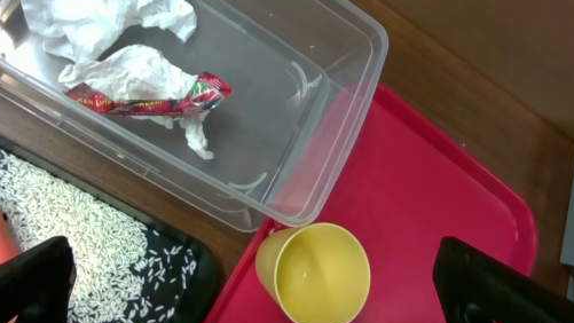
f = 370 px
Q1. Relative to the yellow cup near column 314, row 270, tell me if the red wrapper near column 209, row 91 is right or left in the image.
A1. left

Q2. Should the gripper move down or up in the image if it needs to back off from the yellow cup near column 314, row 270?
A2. up

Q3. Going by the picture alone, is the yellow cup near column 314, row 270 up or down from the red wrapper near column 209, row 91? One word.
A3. down

